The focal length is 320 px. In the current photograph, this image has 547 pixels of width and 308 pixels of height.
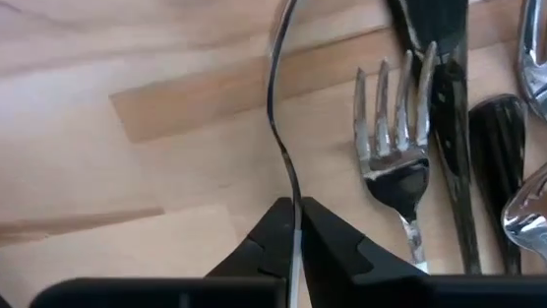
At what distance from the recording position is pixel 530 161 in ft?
0.319

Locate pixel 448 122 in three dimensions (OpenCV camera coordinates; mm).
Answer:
(50, -9, 91)

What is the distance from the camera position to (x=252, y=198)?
0.105 metres

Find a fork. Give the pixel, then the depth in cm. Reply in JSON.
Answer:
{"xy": [395, 159], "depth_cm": 9.4}

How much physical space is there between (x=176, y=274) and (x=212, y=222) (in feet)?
0.096

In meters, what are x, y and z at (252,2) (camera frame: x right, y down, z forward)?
(-0.005, -0.036, 0.077)

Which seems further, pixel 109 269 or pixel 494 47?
pixel 109 269

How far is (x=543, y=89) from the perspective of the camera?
0.086 m

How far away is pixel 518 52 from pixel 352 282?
0.075 meters

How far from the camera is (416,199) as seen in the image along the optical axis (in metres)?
0.099

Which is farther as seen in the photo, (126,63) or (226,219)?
(226,219)

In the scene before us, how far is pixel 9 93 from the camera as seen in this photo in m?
0.088

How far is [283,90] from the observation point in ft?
0.279

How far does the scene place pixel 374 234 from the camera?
0.108 m

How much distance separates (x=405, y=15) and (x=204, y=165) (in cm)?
6.9

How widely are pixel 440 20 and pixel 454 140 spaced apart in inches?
1.34

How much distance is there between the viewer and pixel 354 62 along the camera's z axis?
0.083 m
